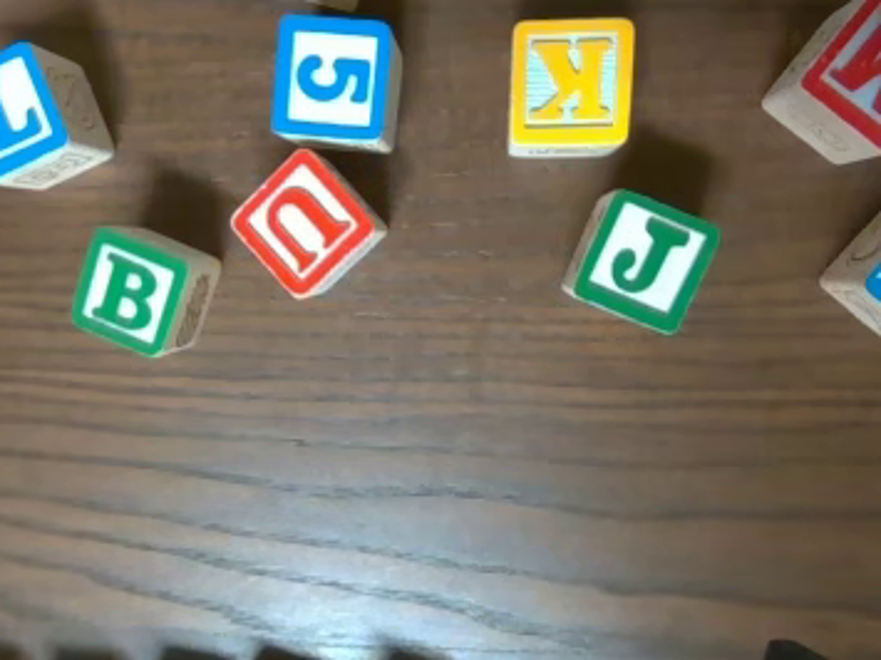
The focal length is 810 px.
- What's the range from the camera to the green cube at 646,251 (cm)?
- Roughly 21 cm from the viewpoint.
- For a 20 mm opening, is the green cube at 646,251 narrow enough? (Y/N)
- N
